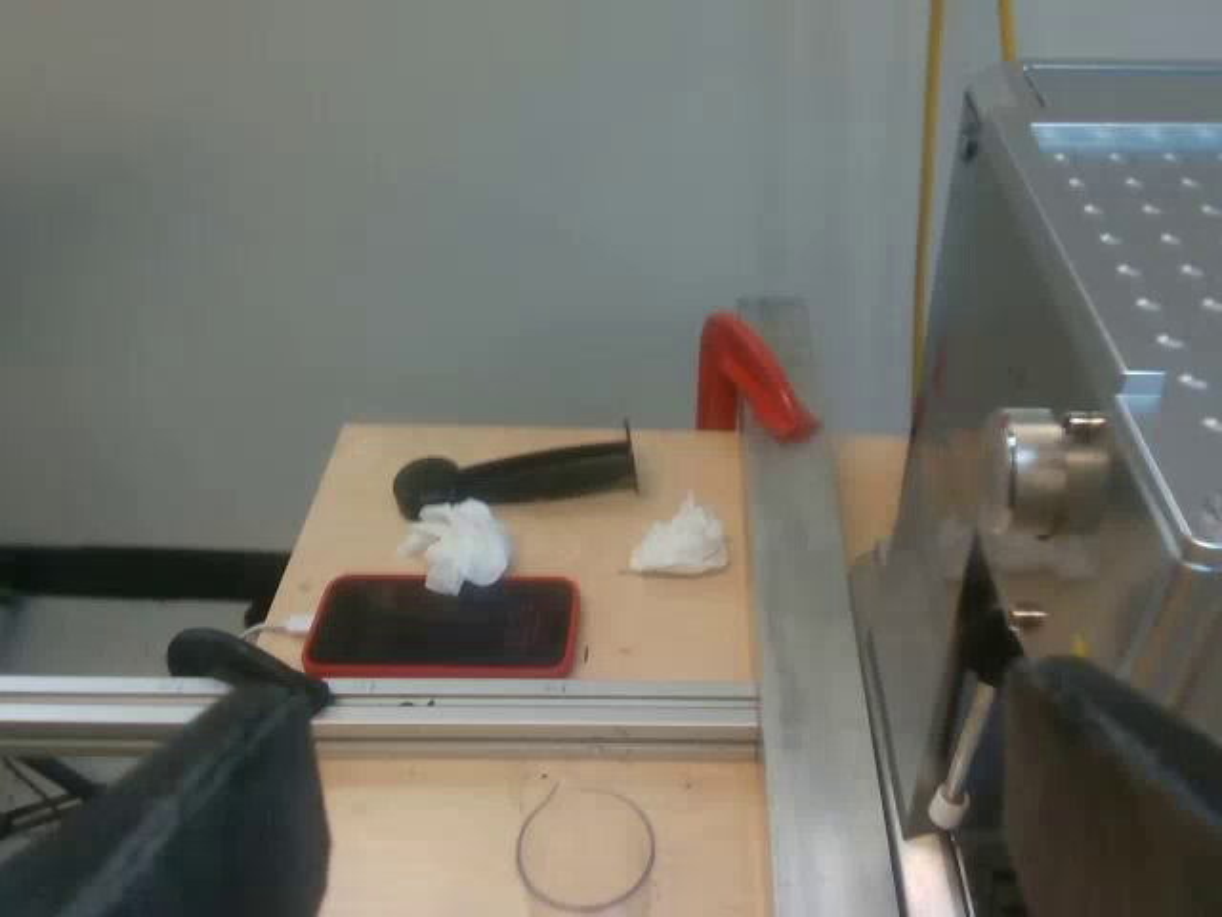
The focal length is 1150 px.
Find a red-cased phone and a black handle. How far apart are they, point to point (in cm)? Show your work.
Red-cased phone: at (443, 625), depth ~ 63.3 cm
Black handle: at (516, 472), depth ~ 71.9 cm
Gap across the image ~ 9.0 cm
Depth gap = 71.9 - 63.3 = 8.6 cm
Total distance = sqrt(gap across the image**2 + depth gap**2) = sqrt(9.0**2 + 8.6**2) = 12.4 cm
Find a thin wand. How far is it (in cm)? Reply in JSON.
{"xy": [965, 746], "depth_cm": 43.9}
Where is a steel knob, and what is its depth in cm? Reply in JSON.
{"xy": [1051, 469], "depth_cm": 30.4}
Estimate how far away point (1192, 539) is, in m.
0.246
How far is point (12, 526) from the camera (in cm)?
135.1
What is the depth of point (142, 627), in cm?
152.5
